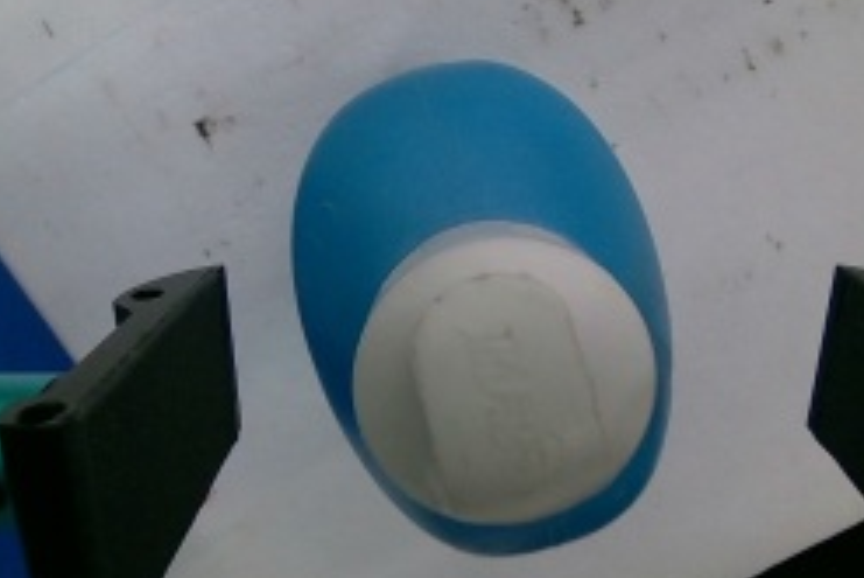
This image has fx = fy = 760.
Question: Width across the white cap, please. Tell me briefly.
Answer: Side to side, the width of the white cap is about 3.3cm.

